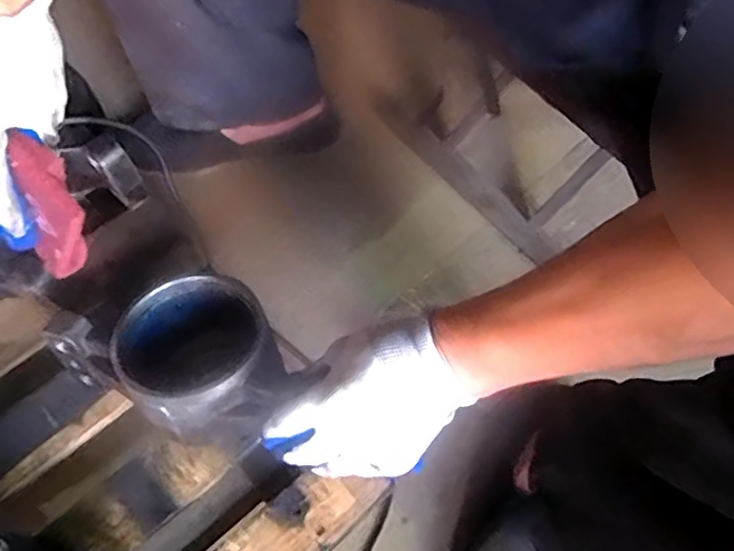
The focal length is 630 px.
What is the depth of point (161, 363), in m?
0.455
